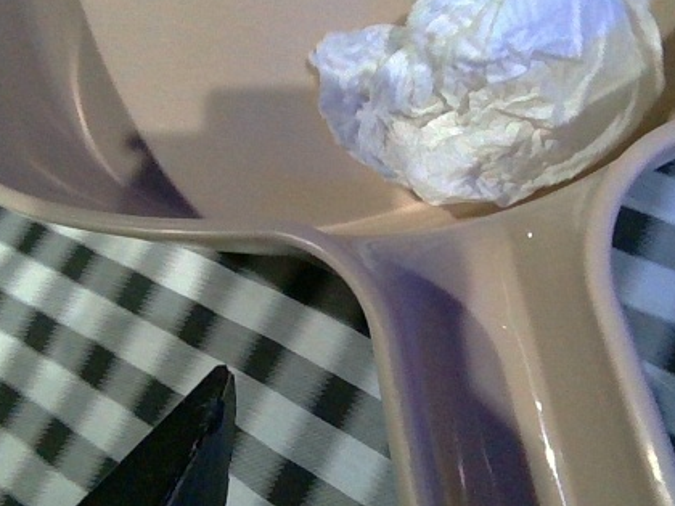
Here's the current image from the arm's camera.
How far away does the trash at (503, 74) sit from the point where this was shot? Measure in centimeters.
12.2cm, roughly.
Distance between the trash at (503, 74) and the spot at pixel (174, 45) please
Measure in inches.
Close to 3.9in.
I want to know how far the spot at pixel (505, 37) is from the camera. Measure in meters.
The depth is 0.120m.
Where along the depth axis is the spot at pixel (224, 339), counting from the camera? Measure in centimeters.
Depth: 17.7cm.
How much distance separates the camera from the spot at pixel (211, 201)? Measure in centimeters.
Approximately 16.3cm.
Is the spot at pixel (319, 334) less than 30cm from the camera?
Yes
